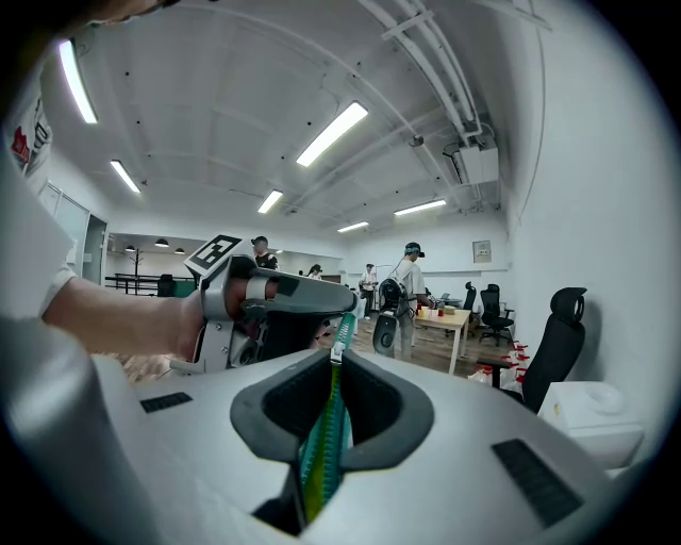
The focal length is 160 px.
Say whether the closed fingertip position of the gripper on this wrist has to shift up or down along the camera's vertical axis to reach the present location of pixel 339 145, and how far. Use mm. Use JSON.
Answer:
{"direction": "up", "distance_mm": 2345}

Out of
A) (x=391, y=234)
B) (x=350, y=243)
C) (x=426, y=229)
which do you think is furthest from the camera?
(x=350, y=243)

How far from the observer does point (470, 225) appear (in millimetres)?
3481

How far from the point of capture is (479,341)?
2.466 metres

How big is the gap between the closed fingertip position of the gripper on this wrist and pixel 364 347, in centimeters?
299.9

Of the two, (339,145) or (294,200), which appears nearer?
(339,145)

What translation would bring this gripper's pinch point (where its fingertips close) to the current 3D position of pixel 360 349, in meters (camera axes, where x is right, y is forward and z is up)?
(0.421, 2.550, -1.366)

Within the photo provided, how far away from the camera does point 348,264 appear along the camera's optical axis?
22.431ft

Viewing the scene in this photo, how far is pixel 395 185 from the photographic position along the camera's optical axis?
350.0 centimetres

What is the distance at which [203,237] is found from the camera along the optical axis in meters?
3.977

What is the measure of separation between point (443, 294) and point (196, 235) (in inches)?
291.29

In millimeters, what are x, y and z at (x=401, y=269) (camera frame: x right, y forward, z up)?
(762, 1813, -5)

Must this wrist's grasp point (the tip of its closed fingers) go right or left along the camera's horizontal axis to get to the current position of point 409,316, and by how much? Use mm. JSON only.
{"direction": "right", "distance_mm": 832}

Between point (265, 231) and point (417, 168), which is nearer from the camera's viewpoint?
point (417, 168)

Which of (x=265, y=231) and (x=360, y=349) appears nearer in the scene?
(x=360, y=349)

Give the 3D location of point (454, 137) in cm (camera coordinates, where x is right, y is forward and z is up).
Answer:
(168.8, 160.3, 188.2)

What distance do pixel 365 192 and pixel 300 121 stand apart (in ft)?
7.665

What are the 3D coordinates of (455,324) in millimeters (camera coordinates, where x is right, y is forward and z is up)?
(1301, 1475, -598)

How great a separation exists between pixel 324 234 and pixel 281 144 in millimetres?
3826

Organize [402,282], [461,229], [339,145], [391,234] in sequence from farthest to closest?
1. [391,234]
2. [461,229]
3. [339,145]
4. [402,282]

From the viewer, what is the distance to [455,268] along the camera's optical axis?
12.513ft

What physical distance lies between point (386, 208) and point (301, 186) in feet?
7.895

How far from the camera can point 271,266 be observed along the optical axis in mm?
2270

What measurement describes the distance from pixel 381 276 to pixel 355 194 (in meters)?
2.839

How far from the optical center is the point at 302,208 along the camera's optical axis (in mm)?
4774

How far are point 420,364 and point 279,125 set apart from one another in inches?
175.08

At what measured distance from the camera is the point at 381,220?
5128 mm
